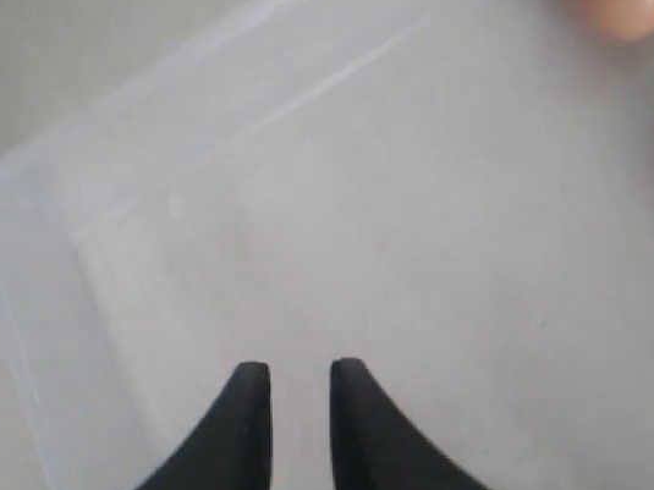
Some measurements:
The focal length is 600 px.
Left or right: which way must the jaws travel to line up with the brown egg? Right.
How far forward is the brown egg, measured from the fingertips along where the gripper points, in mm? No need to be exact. 123 mm.
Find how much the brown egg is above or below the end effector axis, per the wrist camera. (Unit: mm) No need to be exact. Up 76 mm.
